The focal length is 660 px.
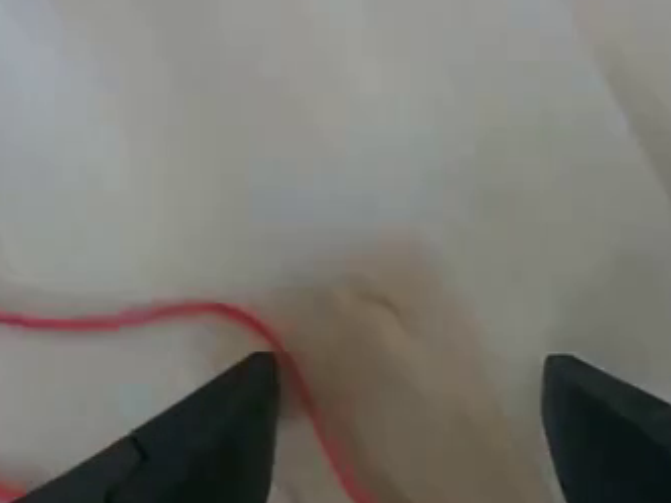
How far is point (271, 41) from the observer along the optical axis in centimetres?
11.0

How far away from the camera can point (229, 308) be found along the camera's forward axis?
0.367 ft

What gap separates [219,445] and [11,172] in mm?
65

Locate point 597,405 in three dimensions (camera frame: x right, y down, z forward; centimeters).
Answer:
(3.5, 2.0, 8.5)

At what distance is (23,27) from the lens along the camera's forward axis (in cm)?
11.0

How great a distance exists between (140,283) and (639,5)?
0.320 ft

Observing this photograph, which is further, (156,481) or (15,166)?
(15,166)

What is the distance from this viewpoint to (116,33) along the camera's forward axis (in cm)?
11.0

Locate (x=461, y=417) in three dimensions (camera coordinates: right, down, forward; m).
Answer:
(0.022, 0.029, 0.113)

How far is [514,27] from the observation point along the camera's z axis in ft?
0.364

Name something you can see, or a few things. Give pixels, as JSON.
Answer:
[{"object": "thin red rubber band", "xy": [3, 320]}]

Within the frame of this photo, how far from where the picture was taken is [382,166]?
0.111 metres

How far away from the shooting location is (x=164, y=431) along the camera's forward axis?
7.6cm

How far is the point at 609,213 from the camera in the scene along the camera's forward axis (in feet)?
0.369

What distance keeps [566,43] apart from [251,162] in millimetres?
57

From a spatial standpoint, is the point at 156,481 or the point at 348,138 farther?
the point at 348,138

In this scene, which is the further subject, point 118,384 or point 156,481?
point 118,384
